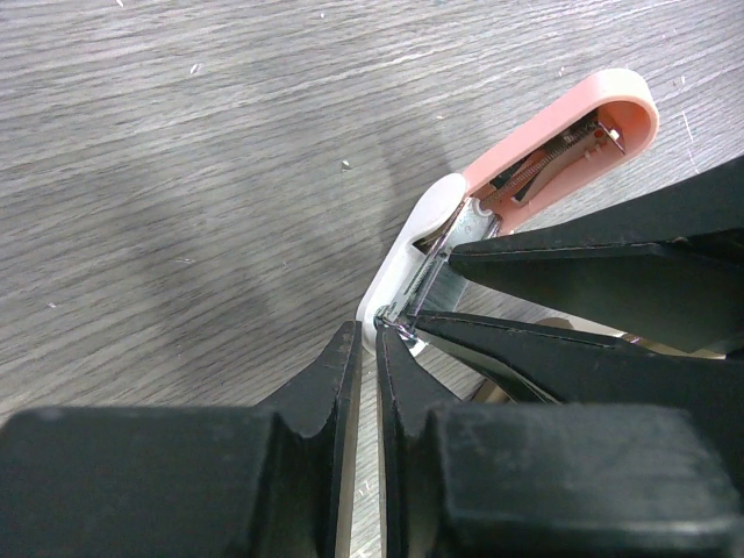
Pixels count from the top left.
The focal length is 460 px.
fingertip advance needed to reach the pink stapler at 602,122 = 3 centimetres
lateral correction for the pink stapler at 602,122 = Right by 7 centimetres
